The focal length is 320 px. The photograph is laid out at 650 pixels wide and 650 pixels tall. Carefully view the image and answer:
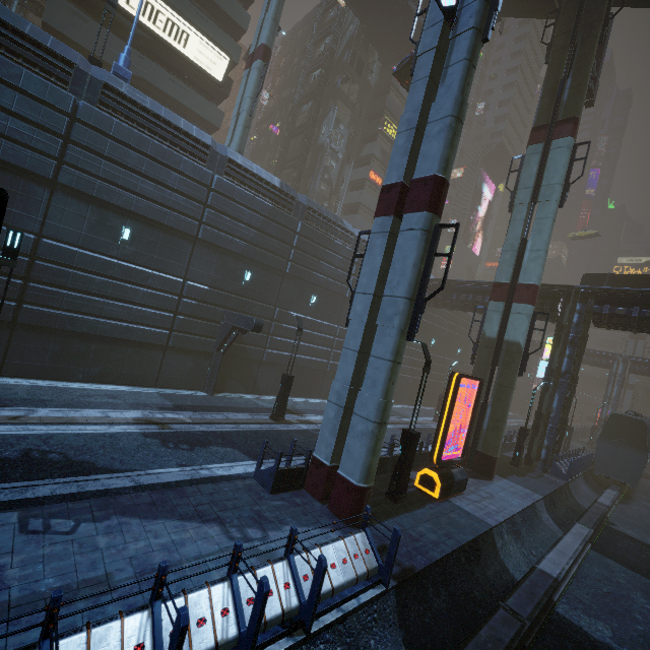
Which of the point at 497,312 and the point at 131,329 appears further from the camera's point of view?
the point at 497,312

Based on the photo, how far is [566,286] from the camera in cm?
2150

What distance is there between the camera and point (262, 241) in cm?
1998

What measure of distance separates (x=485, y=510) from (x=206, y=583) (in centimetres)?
1145

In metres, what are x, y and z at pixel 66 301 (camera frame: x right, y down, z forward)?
(-11.28, -1.04, 14.19)

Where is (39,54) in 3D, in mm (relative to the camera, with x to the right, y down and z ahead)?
(-11326, -10722, 12875)

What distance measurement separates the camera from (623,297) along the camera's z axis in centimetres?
1952

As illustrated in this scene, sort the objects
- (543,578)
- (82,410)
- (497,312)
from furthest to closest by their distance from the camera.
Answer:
(497,312) → (82,410) → (543,578)

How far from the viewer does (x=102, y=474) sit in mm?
8516

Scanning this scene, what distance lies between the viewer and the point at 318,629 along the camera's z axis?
567cm

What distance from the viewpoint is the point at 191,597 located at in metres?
4.86

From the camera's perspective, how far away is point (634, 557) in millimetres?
14469

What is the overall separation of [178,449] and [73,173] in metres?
12.3

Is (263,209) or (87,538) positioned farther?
(263,209)

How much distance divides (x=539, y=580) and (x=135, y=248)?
66.0ft

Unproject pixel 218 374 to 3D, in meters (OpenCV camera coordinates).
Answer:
(-6.08, 2.82, 18.62)

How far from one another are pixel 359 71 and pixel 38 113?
35575 millimetres

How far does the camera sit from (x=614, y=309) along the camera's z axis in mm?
19844

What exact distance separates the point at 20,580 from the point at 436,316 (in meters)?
34.5

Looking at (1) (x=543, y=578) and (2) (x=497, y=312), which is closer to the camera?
(1) (x=543, y=578)

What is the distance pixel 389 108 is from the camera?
39.1m

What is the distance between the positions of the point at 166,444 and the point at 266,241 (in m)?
13.1

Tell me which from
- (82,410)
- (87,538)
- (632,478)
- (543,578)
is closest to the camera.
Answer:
(87,538)
